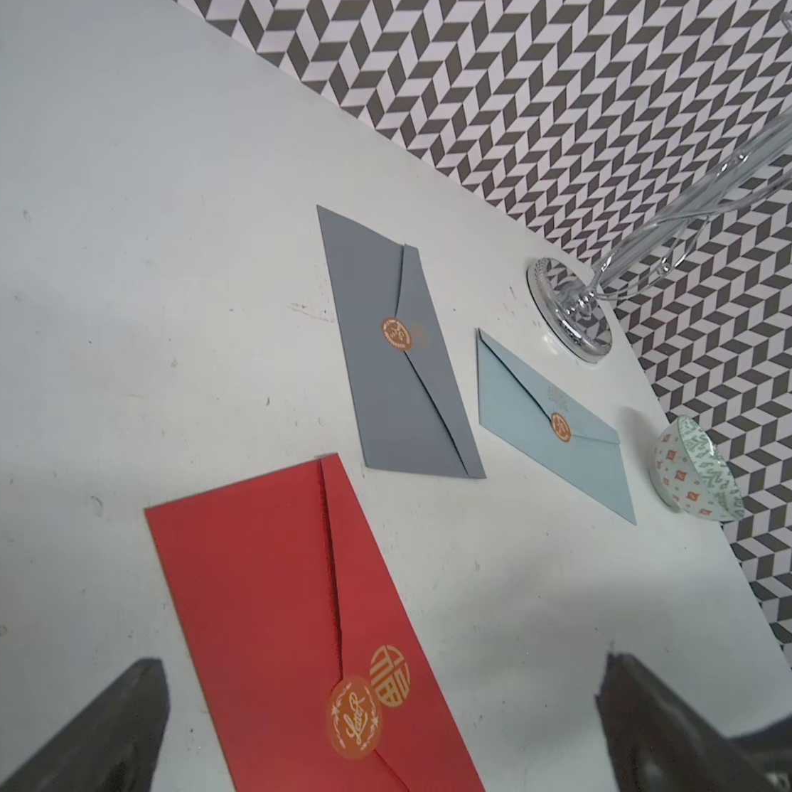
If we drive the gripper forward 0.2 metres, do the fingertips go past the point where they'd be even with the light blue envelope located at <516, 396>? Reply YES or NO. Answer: NO
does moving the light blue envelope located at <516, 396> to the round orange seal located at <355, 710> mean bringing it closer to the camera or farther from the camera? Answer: closer
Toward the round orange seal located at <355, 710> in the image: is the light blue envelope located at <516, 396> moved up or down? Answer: down
